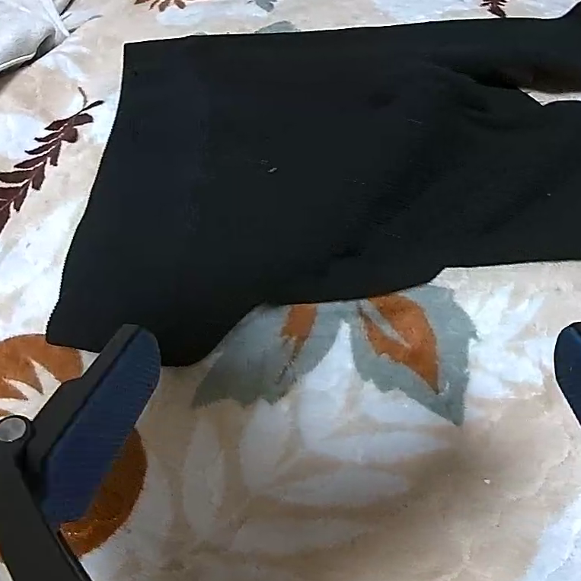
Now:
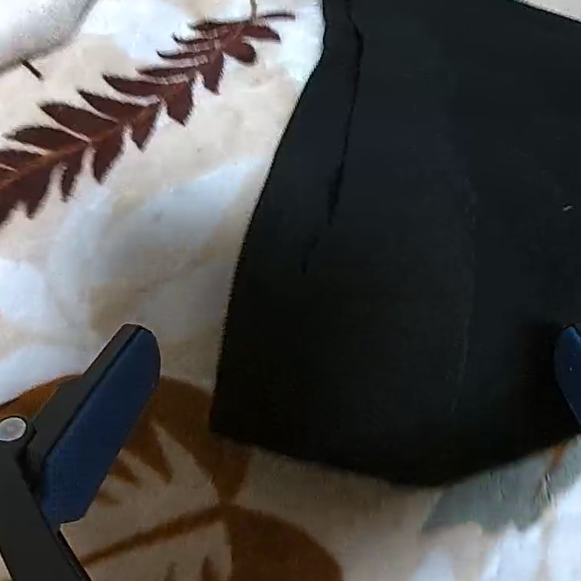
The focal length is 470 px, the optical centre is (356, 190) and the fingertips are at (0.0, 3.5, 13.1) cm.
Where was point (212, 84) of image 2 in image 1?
[54, 161]
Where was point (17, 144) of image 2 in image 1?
out of view
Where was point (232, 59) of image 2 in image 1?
[65, 142]
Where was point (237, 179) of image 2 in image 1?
[67, 212]
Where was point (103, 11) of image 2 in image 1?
out of view
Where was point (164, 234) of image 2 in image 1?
[31, 254]
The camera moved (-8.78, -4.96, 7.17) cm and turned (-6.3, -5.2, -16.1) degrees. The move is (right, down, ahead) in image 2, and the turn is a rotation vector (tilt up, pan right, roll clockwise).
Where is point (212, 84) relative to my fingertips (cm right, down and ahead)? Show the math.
In image 1: (54, 161)
Lens distortion: too large to triangulate
Depth ≈ 18.3 cm
Right of the camera ≈ -5.9 cm
Down from the camera ≈ -4.3 cm
From the fingertips = (right, down, depth) − fingertips = (-5.9, -4.3, 18.3) − (0.0, 3.5, 13.1) = (-5.9, -7.8, 5.2) cm
Between the fingers? no
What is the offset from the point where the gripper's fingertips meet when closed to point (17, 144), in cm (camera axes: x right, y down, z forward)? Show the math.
In image 1: out of view, so can't triangulate
Depth ≈ 15.0 cm
Right of the camera ≈ -13.4 cm
Down from the camera ≈ -1.8 cm
From the fingertips = (right, down, depth) − fingertips = (-13.4, -1.8, 15.0) − (0.0, 3.5, 13.1) = (-13.4, -5.3, 1.9) cm
Between the fingers? no
